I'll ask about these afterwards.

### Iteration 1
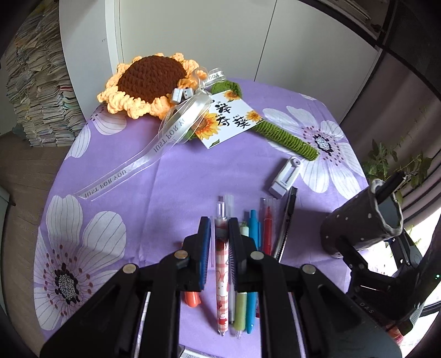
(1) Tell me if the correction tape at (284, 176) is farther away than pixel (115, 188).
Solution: yes
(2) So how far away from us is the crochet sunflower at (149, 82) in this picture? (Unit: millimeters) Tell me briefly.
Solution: Around 222 mm.

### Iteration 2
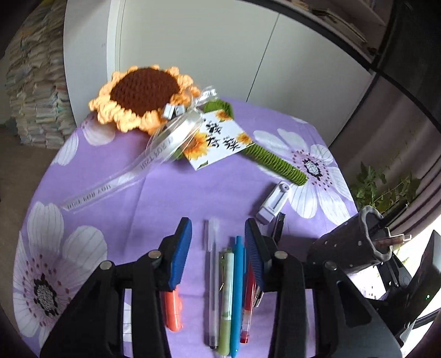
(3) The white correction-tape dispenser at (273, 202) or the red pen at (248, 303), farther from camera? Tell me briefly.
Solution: The white correction-tape dispenser, I'd say.
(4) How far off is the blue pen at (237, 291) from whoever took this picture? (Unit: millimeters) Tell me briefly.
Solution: About 141 mm.
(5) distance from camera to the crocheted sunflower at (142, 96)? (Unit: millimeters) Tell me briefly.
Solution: 222 mm.
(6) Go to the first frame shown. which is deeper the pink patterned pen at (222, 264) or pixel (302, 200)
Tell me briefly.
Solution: Pixel (302, 200) is the farther one.
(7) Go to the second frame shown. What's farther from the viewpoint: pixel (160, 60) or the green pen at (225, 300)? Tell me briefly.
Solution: The farther one is pixel (160, 60).

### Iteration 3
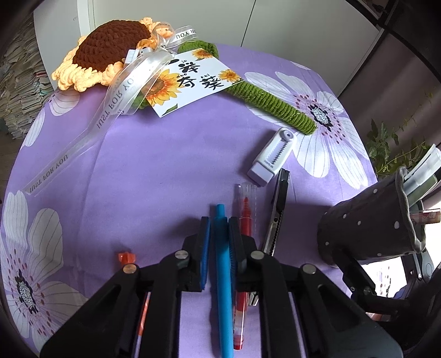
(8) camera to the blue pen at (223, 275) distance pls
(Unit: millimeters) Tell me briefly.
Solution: Roughly 107 mm from the viewpoint.

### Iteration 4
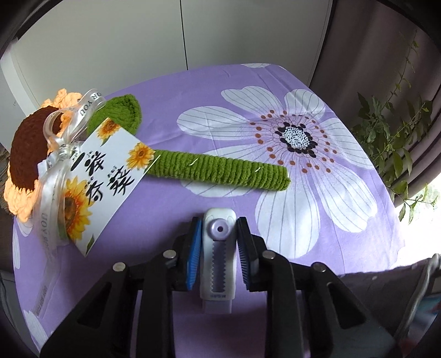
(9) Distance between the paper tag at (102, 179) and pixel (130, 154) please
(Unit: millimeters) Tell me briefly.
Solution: It comes to 33 mm.
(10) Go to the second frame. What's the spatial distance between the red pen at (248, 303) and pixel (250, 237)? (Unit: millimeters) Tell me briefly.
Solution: Close to 96 mm.
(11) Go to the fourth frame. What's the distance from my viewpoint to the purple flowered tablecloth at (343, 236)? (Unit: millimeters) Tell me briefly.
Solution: I'd estimate 122 mm.
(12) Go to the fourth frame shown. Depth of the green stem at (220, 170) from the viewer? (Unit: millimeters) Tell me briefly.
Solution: About 130 mm.
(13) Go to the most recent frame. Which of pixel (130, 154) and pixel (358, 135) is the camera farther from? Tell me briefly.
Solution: Pixel (358, 135) is deeper.
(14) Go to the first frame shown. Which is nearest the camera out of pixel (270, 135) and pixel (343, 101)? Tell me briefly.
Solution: Pixel (270, 135) is closest.
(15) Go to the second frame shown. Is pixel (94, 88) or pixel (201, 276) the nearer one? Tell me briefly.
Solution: Pixel (201, 276).
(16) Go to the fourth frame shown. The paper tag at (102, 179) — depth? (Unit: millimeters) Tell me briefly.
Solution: Looks like 117 mm.
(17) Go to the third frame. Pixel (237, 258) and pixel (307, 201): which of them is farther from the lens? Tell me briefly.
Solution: Pixel (307, 201) is further.
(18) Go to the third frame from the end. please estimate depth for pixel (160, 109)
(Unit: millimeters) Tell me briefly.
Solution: About 243 mm.
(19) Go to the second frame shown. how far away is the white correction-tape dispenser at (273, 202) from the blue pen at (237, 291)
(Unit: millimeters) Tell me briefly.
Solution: Around 121 mm.
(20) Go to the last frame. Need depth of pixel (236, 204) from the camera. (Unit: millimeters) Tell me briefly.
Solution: The camera is 139 mm from pixel (236, 204).
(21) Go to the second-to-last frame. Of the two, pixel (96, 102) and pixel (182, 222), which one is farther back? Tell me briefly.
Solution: Pixel (96, 102).
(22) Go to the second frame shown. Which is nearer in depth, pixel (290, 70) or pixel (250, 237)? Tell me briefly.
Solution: Pixel (250, 237), I think.
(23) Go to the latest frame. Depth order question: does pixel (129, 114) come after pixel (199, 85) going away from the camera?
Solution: no
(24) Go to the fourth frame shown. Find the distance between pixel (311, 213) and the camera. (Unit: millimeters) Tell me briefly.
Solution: The depth is 134 mm.
